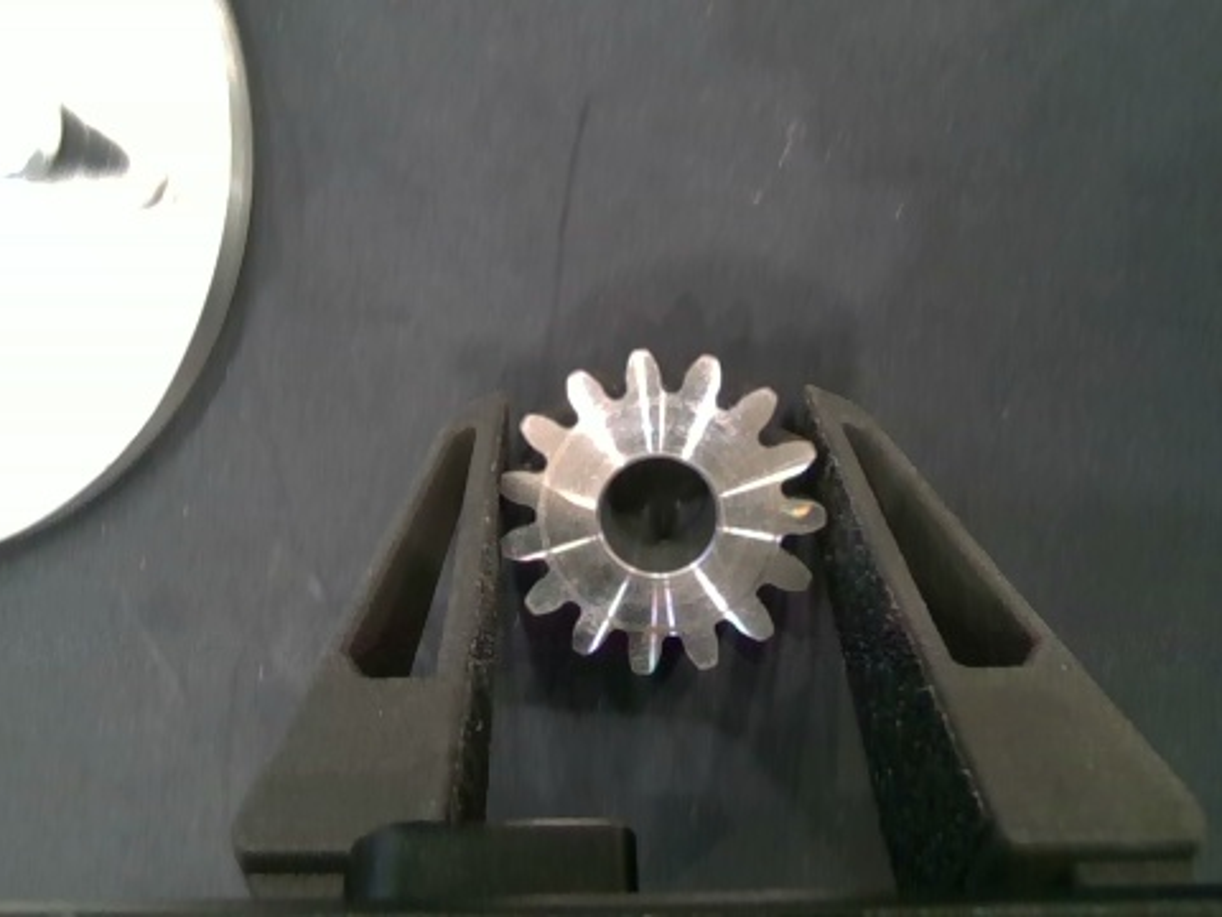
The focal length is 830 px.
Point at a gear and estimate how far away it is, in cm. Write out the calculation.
Location: (668, 513)
Opposite edges: (663, 383), (663, 643)
Size in pixels = 643 - 383 = 260 px
Actual size ≈ 3.4 cm
Depth = focal length · actual size / size in pixels = 830 · 3.4 / 260 = 10.9 cm
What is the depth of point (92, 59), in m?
0.125
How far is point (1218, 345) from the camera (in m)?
0.118
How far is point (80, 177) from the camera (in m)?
0.115
